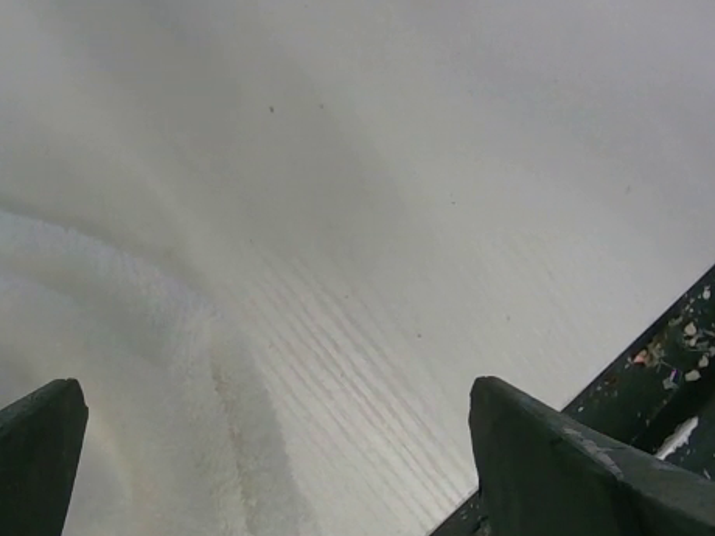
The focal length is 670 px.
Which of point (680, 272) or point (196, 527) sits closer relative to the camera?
point (196, 527)

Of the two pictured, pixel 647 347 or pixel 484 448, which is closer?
pixel 484 448

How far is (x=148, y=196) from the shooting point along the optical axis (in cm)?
25.2

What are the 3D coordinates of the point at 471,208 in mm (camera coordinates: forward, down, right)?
(291, -24, 47)

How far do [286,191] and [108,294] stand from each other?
9.4 cm

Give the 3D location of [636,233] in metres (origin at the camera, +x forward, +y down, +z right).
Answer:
(0.312, -0.015, 0.122)

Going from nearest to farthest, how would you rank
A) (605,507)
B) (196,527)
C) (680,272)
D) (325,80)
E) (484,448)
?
(605,507), (484,448), (196,527), (325,80), (680,272)

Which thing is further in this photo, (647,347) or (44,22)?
(647,347)

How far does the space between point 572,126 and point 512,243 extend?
0.062m

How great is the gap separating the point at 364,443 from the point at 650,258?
154mm

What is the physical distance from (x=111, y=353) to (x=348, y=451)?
0.376 ft

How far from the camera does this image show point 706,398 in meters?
0.308

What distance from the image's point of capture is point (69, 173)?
0.244m

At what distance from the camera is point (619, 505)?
0.086m

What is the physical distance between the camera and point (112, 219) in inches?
9.71

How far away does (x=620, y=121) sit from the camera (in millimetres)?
318

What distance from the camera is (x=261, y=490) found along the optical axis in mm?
205

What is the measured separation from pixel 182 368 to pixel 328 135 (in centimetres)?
12.4

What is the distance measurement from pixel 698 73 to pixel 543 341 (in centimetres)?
15.0

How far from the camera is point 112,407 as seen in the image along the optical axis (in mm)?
177

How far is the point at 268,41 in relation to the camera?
0.904 ft

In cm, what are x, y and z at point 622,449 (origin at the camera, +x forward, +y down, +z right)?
(10.6, 2.8, 4.0)

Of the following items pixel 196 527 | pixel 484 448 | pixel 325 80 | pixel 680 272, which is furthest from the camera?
pixel 680 272
